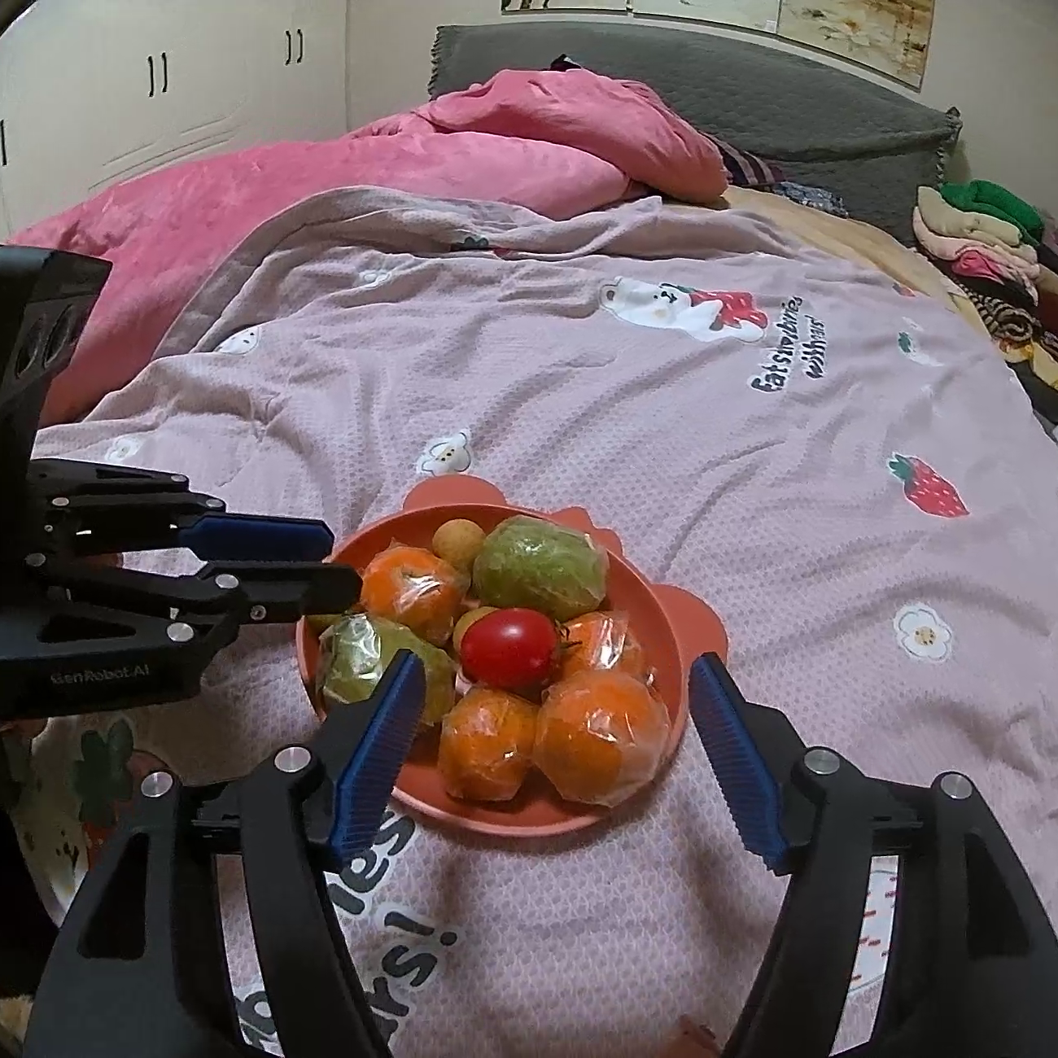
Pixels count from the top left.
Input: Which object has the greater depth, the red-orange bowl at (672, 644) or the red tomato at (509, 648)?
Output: red-orange bowl
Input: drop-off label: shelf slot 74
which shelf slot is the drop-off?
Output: Slot 74
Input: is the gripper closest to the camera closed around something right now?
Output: No, its jaws are open.
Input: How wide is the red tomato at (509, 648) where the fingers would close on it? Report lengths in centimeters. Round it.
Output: 3
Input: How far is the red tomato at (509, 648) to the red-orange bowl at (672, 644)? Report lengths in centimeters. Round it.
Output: 7
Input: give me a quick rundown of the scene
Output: A bedroom with a bed covered by a pale purple-pink printed blanket, with a bright pink cover bunched up near the grey headboard. A coral dish of fruit, much of it in clear wrap, sits on the bed with two black grippers with blue pads around it. White cupboards are on the left and a pile of folded fabric is on the right.
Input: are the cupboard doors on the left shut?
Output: Yes, they look shut.
